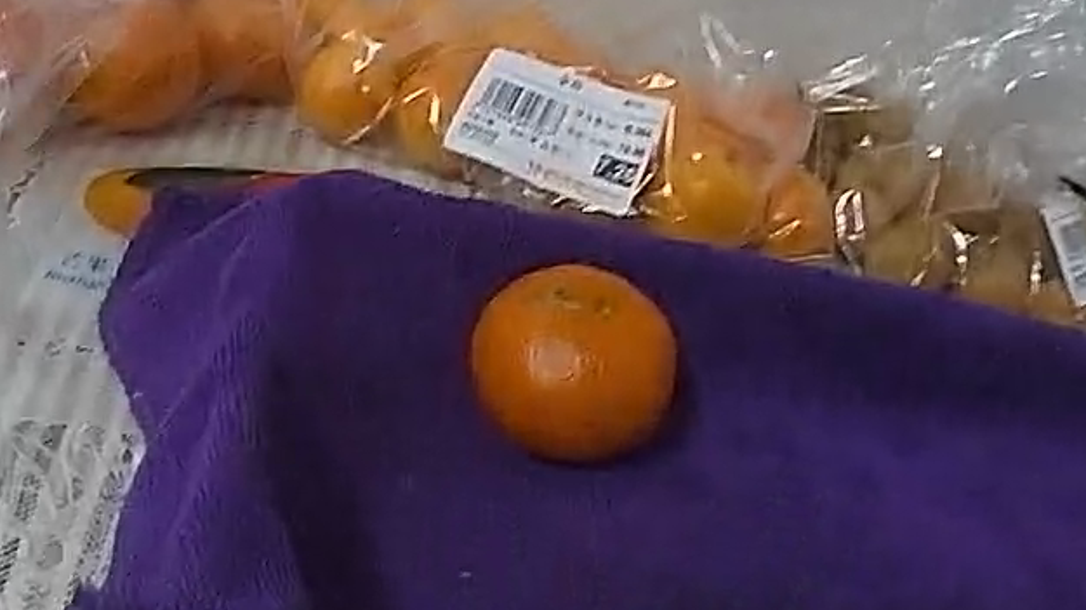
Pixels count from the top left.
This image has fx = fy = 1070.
Question: Do you know how wide the orange at (577,350) is? I need it in centimetres. Answer in JSON.
Answer: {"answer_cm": 4.2}

Question: Now find how far the orange at (577,350) is from the purple towel at (1020,602). I need it in centimetres. Answer in JSON.
Answer: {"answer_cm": 11.8}

